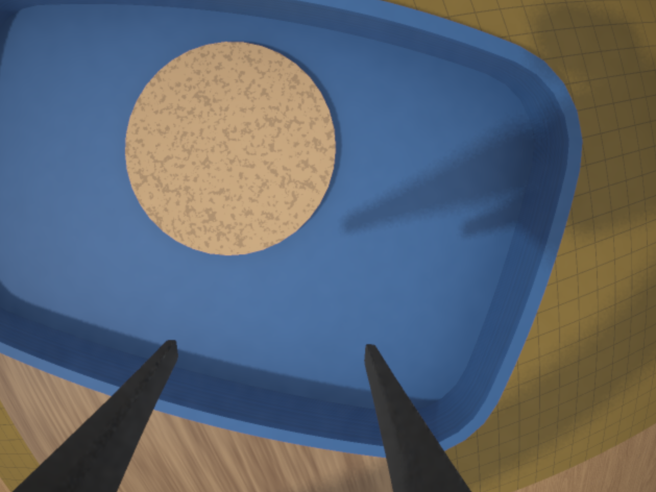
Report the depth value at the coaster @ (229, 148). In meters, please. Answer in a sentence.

The distance from the camera to the coaster @ (229, 148) comes out to 0.152 m.

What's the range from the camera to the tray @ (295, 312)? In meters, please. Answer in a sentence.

The tray @ (295, 312) has a depth from the camera of 0.173 m.

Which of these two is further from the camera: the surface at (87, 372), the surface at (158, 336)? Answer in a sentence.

In this photo, of the surface at (87, 372) and the surface at (158, 336), the more distant one is the surface at (158, 336).

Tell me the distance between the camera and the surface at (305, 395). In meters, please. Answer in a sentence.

In this image, the depth of the surface at (305, 395) is roughly 0.183 m.

